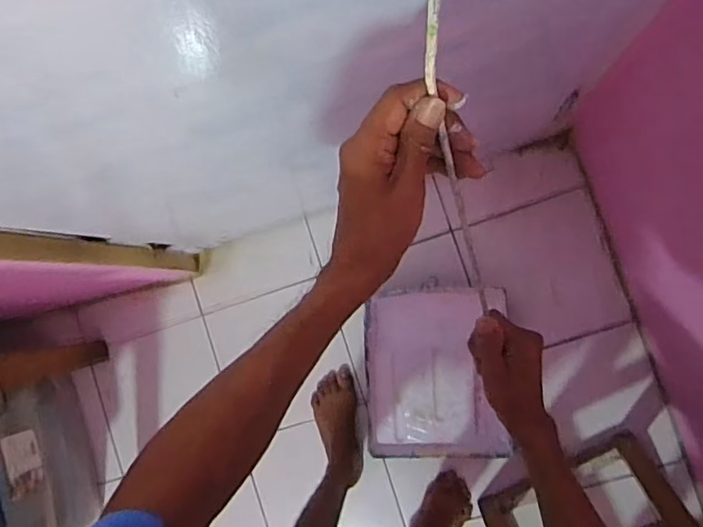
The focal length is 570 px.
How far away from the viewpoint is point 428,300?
1196 millimetres

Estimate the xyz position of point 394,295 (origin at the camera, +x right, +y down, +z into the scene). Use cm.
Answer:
(9.0, 6.8, 120.4)

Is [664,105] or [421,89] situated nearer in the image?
[421,89]

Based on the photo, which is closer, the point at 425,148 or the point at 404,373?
the point at 425,148

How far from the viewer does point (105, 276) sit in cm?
126.9

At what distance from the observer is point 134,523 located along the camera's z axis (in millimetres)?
357

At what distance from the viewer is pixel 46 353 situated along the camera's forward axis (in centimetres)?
128.0

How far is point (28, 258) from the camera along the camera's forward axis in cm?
117.7

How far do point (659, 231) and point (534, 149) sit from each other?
304 millimetres

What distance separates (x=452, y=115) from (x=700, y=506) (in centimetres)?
113.3

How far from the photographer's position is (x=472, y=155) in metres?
0.386

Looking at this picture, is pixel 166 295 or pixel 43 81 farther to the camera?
pixel 166 295

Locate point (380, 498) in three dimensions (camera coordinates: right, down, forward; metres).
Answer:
(0.063, 0.508, 1.236)

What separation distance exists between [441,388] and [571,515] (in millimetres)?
676

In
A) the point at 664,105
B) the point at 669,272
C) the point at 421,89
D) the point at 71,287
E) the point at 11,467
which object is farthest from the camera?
the point at 71,287

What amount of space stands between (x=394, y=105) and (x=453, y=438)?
962mm

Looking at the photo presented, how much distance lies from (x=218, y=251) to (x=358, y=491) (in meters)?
0.603

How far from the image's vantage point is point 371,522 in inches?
48.27

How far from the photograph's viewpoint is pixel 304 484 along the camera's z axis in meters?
1.265

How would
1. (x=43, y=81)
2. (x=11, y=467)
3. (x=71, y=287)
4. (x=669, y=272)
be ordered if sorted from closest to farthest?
1. (x=43, y=81)
2. (x=669, y=272)
3. (x=11, y=467)
4. (x=71, y=287)

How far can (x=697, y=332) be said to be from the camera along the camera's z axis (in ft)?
2.951

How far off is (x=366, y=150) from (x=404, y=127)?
0.099ft

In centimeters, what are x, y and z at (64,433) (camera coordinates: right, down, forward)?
(-64.8, 38.4, 131.6)
